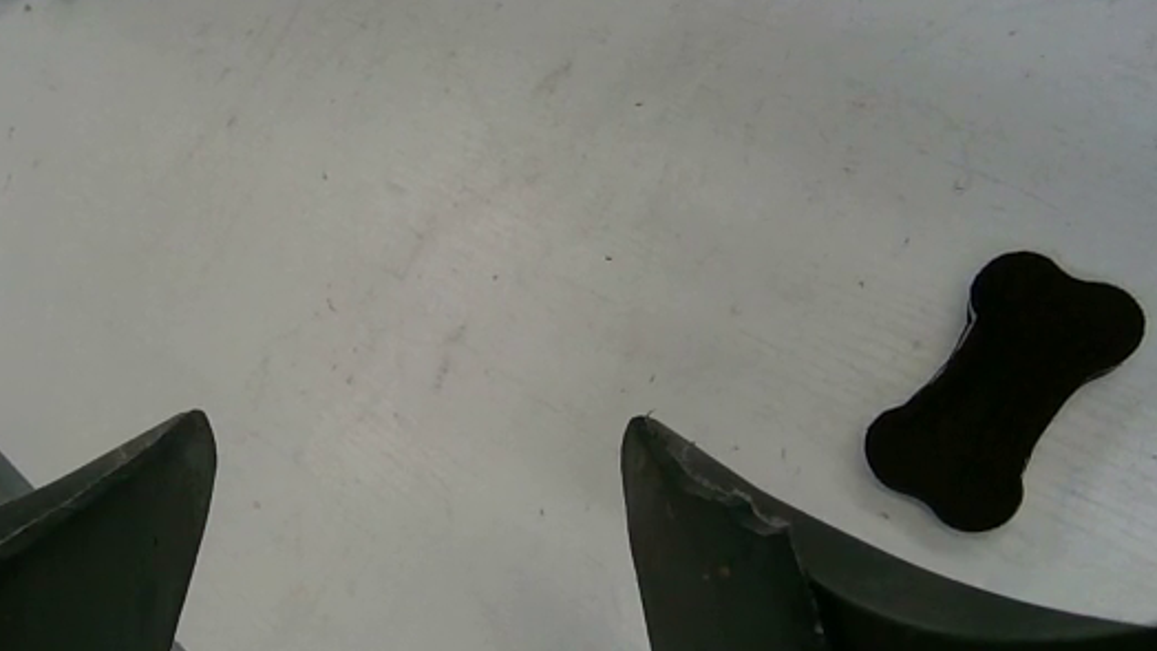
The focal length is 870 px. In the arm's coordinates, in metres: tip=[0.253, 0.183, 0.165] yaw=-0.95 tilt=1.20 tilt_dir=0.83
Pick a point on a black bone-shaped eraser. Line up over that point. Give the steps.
Black bone-shaped eraser: at (1043, 334)
Spot straight below the gripper: (659, 496)
Gap right in the picture ≈ 0.107 m
Gap up in the picture ≈ 0.035 m
Picture right, in the arm's axes = (cos(yaw), sin(yaw)) = (cos(-0.95), sin(-0.95)) = (0.582, -0.813)
Picture up, in the arm's axes = (-sin(yaw), cos(yaw)) = (0.813, 0.582)
Move = gap right × picture right + gap up × picture up = 0.107 × (0.582, -0.813) + 0.035 × (0.813, 0.582) = (0.091, -0.067) m
New position = tip + move = (0.253, 0.183) + (0.091, -0.067) = (0.344, 0.116) m
Length of the move = √(0.091² + (-0.067)²) = 0.113 m
Lined up already (within 0.02 m)? 0.113 ≥ 0.02, so no
